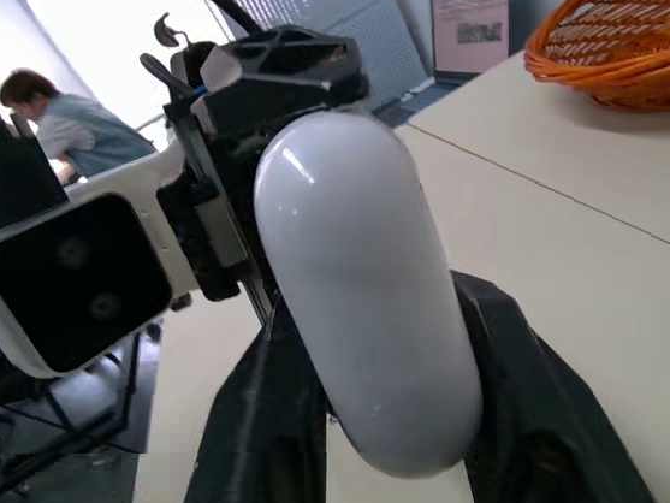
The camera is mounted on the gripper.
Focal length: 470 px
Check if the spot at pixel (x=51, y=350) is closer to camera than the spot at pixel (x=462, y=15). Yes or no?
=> yes
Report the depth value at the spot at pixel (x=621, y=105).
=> ~0.429 m
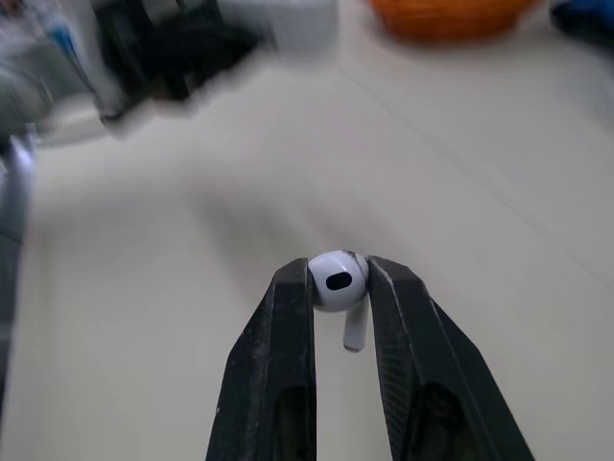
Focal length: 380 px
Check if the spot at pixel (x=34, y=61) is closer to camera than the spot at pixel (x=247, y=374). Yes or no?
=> no
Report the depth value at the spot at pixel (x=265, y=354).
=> ~0.064 m
